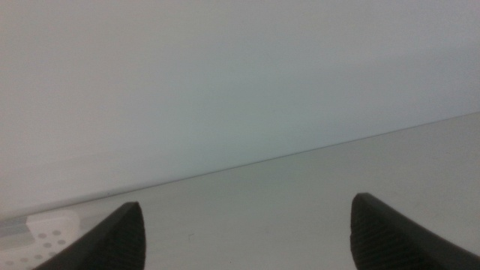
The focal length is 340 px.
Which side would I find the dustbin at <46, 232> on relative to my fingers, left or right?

left

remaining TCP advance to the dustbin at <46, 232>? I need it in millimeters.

272

